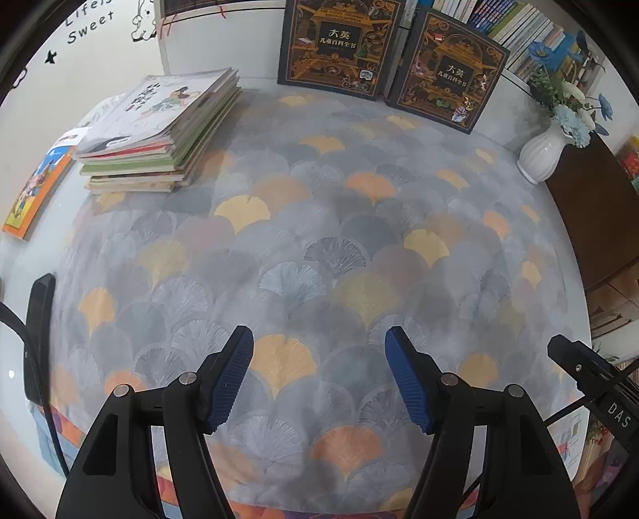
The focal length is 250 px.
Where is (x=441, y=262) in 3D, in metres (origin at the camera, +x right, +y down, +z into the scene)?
(0.131, -0.003, 0.235)

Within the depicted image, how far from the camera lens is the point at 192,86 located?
0.782ft

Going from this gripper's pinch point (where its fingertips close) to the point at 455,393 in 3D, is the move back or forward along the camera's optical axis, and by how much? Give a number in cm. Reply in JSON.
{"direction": "back", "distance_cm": 6.9}

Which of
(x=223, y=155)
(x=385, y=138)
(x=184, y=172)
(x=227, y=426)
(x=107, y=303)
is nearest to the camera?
(x=227, y=426)

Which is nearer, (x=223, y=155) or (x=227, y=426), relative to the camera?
(x=227, y=426)

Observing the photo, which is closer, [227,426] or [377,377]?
[227,426]

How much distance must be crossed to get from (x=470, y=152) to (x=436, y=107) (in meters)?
0.113

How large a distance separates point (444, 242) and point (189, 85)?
399 mm

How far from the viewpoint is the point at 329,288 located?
0.209 metres

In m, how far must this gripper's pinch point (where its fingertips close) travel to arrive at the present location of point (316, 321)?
0.065

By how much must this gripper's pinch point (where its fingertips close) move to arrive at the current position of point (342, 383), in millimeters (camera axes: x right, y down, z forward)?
(20, 57, 45)

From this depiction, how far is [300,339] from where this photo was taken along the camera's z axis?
18.7cm

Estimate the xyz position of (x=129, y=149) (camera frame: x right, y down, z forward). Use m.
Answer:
(-0.196, -0.122, 0.179)

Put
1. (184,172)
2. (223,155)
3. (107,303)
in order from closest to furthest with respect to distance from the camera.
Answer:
(107,303) < (184,172) < (223,155)

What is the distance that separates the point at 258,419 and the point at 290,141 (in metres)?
0.307

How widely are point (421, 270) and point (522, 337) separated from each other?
0.166 meters

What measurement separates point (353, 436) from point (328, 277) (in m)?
0.136

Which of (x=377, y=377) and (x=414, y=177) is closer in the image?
(x=377, y=377)

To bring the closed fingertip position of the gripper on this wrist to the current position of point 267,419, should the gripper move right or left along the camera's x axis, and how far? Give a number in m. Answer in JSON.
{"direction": "left", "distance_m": 0.037}

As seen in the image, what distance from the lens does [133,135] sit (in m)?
0.179

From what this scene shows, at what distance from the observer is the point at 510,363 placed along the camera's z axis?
19.2cm

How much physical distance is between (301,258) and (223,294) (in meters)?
0.075

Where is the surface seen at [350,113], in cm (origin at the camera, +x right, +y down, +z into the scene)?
(5.5, -25.3, 34.9)

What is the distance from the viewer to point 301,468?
0.140 metres

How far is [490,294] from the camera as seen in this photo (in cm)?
22.5

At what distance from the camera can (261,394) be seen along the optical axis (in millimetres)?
164

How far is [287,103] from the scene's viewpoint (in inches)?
13.55
